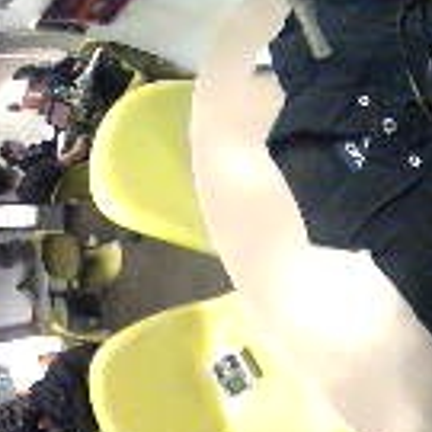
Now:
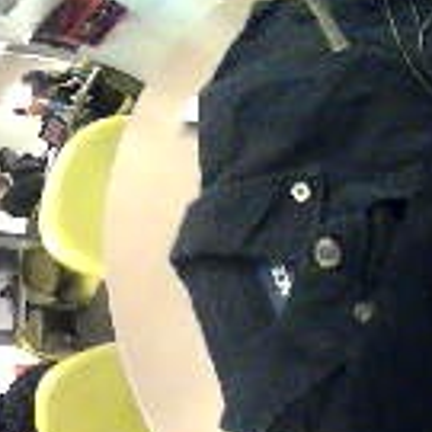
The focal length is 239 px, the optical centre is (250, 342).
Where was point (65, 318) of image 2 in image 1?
[89, 302]
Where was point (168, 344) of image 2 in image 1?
[316, 275]
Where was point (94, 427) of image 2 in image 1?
[151, 397]
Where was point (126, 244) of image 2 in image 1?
[235, 189]
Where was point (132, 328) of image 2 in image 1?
[257, 268]
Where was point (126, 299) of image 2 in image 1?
[244, 241]
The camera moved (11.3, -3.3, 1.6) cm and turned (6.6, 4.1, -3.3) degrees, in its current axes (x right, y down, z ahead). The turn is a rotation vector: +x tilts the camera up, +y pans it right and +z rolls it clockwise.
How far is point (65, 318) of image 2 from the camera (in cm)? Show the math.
Match in image 1: (89, 302)
Lens distortion: too large to triangulate
Estimated depth: about 272.7 cm
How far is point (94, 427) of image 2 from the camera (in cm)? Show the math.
Match in image 1: (151, 397)
Lens distortion: too large to triangulate
Estimated depth: about 61.4 cm
